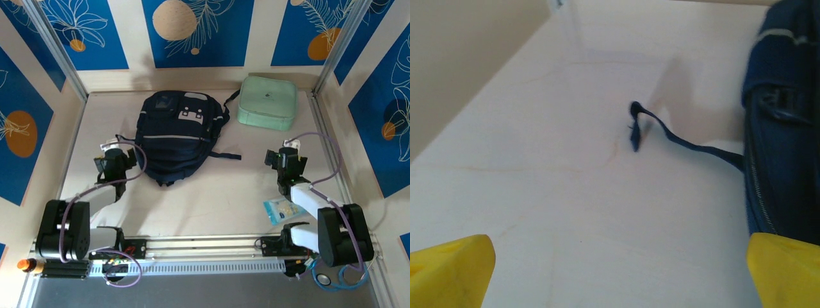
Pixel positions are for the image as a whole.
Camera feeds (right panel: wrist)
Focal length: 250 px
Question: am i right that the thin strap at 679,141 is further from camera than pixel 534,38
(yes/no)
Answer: no

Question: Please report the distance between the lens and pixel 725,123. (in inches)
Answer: 9.1 inches

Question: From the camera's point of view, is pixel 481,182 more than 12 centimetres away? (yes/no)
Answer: yes

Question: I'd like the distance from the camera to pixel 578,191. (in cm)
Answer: 20.3 centimetres

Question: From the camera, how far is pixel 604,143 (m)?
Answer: 0.230 metres

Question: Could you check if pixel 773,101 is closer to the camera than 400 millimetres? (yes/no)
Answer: yes

